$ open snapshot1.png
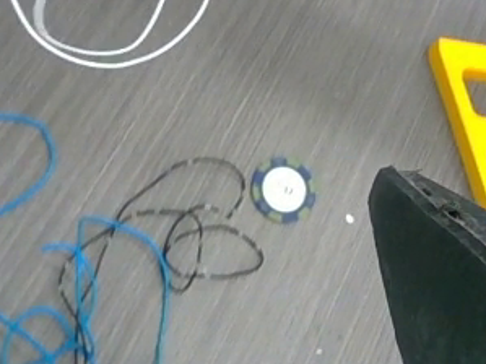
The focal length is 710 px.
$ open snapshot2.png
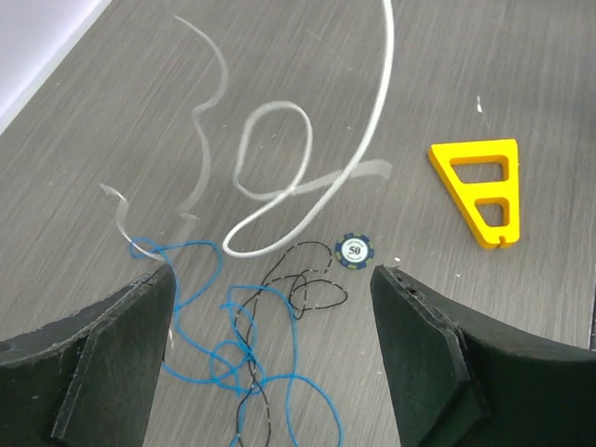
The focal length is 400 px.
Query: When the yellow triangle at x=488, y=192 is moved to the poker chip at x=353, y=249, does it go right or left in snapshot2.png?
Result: left
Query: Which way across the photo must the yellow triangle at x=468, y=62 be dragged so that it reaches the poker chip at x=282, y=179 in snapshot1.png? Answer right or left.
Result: left
